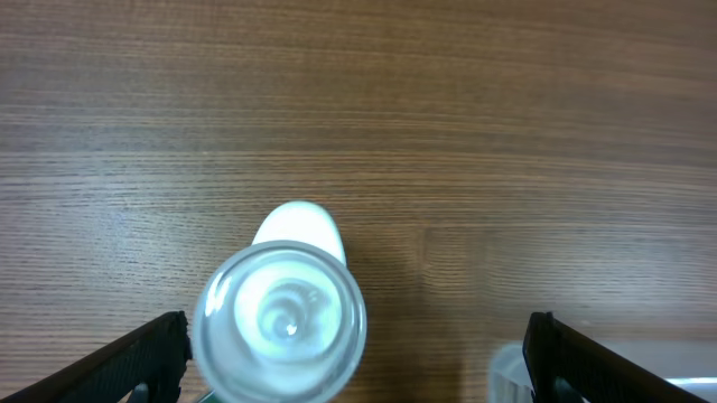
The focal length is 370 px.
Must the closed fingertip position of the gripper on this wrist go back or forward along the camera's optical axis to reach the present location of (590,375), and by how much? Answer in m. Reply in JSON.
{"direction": "back", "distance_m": 0.026}

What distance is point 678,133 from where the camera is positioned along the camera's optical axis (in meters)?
0.25

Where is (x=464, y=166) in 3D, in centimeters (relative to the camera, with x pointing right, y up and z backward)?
(6.5, 2.3, -22.7)

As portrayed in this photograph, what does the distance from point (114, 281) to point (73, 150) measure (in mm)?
77

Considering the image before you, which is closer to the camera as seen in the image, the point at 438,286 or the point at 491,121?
the point at 438,286

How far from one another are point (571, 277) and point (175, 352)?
220mm

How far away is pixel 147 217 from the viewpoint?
19.8cm

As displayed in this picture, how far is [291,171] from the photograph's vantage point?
0.21m

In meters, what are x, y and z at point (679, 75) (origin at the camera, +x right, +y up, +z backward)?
(0.232, 0.092, -0.262)

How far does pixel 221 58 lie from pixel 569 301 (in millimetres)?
258

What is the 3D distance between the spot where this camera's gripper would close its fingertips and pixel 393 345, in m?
0.12

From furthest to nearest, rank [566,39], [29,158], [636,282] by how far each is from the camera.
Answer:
[566,39], [636,282], [29,158]

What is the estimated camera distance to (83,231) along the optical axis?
192mm

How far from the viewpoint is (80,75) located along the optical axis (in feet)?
0.68

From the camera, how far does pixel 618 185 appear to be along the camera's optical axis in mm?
239

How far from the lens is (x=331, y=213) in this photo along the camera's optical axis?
21.1 centimetres

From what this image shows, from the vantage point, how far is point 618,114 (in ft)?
0.82

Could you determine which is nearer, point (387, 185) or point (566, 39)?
point (387, 185)

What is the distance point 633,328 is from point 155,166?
0.30 meters

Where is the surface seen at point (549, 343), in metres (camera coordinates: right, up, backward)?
(0.044, -0.033, -0.083)

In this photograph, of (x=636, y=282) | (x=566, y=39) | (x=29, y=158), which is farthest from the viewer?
(x=566, y=39)

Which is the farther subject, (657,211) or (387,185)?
(657,211)

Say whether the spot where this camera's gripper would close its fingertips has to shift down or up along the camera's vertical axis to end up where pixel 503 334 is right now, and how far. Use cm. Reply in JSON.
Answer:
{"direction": "down", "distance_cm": 4.3}

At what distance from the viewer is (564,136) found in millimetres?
241

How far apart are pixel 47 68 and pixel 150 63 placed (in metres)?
0.06

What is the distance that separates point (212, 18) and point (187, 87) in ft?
0.16

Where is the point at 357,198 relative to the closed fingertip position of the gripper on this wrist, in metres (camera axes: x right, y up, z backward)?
(-0.001, 0.036, -0.119)
